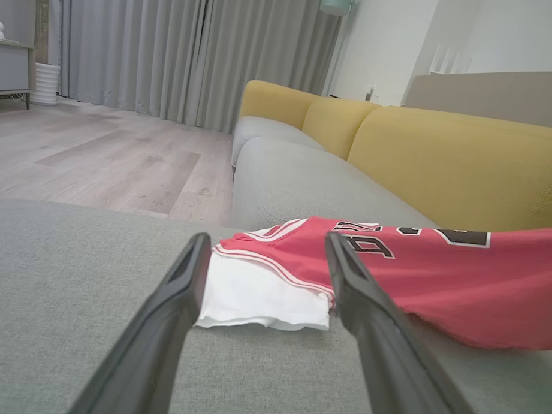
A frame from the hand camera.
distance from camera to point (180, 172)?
Roughly 179.9 centimeters.
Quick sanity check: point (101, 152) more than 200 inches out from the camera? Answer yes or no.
No.
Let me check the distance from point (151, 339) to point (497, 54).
Roughly 212.5 centimeters.
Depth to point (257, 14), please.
Roughly 328.6 centimeters.
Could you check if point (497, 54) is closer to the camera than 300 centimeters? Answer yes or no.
Yes.
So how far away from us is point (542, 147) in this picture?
Roughly 69.2 centimeters.
